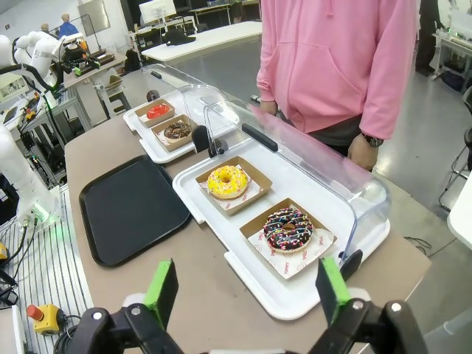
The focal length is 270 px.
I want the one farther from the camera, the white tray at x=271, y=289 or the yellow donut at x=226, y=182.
the yellow donut
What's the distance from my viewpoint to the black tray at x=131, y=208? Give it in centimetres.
~68.8 cm
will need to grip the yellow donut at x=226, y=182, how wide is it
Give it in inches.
~3.6 in
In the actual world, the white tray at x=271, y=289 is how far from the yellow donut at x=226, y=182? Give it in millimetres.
~282 mm
